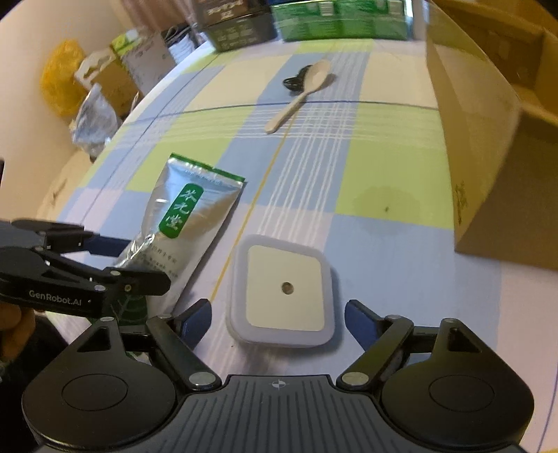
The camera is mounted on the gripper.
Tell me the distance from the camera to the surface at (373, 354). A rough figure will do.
approximately 7 cm

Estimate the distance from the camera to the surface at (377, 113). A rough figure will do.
approximately 26 cm

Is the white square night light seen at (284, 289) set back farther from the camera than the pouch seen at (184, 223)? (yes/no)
no

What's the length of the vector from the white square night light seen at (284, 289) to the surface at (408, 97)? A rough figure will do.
approximately 29 cm

